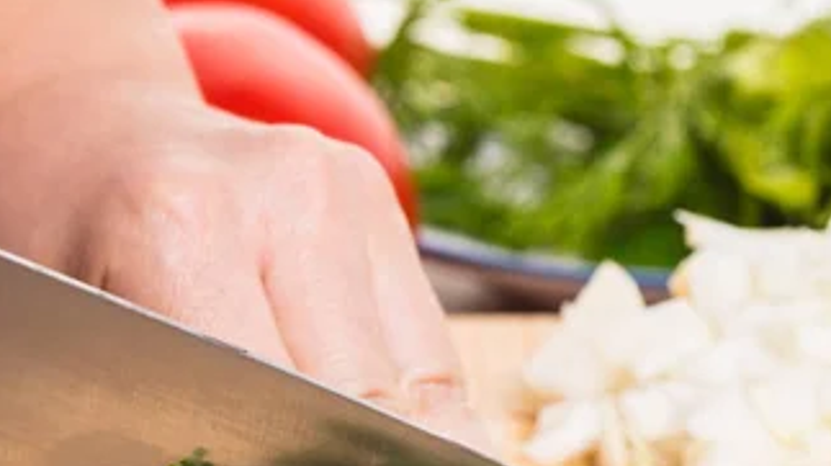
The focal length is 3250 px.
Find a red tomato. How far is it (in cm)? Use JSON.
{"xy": [289, 83], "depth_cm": 71.7}
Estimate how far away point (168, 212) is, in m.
0.48
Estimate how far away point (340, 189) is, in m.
0.50
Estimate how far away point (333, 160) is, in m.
0.50
